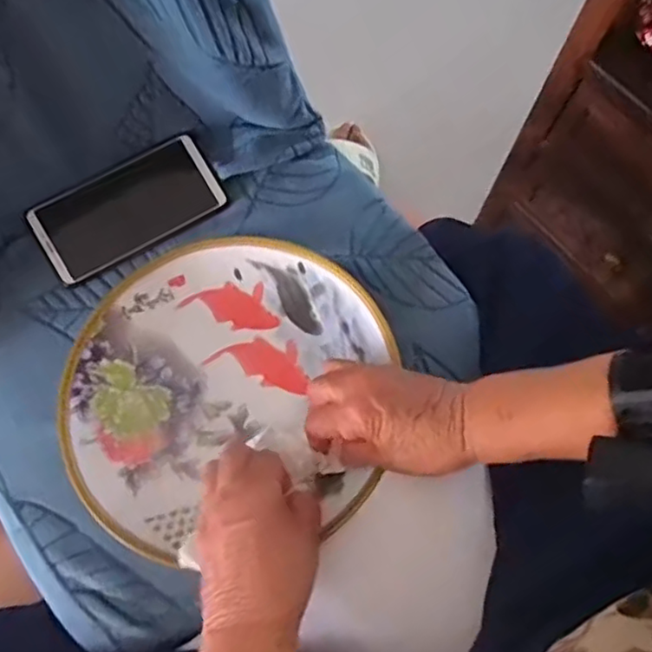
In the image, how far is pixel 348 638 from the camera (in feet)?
1.319

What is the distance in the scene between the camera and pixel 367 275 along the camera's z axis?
538 millimetres

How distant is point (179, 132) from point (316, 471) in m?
0.319

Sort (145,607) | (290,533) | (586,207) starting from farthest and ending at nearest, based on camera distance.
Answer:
(586,207) → (145,607) → (290,533)

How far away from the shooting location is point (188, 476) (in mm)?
469

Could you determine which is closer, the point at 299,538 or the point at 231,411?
the point at 299,538

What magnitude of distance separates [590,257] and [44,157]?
2.203 feet

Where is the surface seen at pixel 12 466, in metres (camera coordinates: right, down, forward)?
(-0.238, 0.106, 0.479)

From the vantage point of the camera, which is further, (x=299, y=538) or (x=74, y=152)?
(x=74, y=152)

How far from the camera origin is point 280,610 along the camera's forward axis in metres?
0.351

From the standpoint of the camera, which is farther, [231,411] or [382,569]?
[231,411]

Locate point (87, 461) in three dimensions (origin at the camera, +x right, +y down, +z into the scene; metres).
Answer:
(-0.177, 0.100, 0.466)

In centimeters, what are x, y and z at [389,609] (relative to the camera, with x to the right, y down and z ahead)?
(4.2, 18.6, 41.0)

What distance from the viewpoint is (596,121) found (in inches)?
27.42

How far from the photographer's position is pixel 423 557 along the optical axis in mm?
419

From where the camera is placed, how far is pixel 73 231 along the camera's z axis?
0.535 meters

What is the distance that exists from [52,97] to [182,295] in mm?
174

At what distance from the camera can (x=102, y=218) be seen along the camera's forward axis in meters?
0.542

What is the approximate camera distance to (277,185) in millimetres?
560

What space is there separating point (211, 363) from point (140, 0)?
26.6 cm

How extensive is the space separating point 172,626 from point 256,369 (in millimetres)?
193

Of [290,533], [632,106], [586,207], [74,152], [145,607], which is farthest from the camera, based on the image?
[586,207]

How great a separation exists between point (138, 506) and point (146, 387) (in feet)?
0.301
